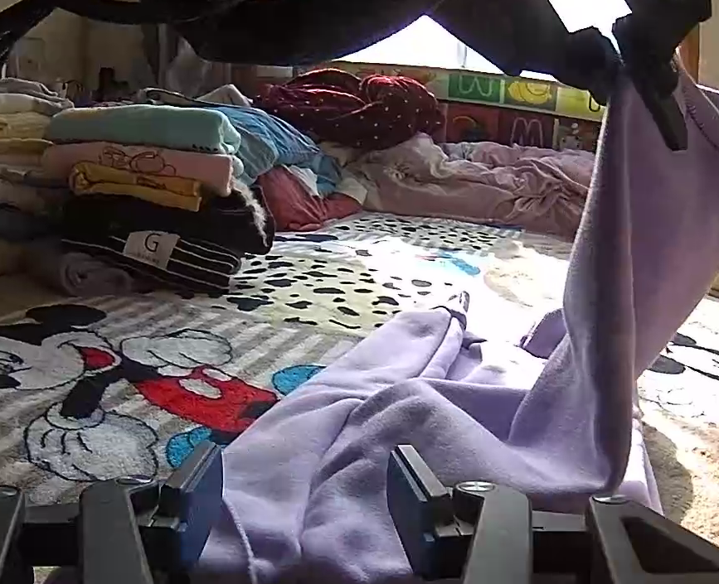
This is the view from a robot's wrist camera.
What's the z-distance of the surface at 212,169 from the camera? Measure in metres. Format: JSON Answer: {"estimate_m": 0.590}
Which is further off, the surface at 328,131 or the surface at 595,123? Format: JSON Answer: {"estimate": "surface at 595,123"}
How far into the scene is the surface at 708,180, counting from the camera? Measure in metres. Format: JSON Answer: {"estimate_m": 0.236}
Which is nearest the camera out of the surface at 198,191 and the surface at 681,480? Format: JSON Answer: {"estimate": "surface at 681,480"}
Estimate the distance that separates the surface at 708,180 and the surface at 198,191. Measure in metres. Format: JSON Answer: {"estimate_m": 0.480}
In the actual world, the surface at 212,169 is how far from the surface at 595,123? Measure in metres. Format: JSON Answer: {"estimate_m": 1.463}
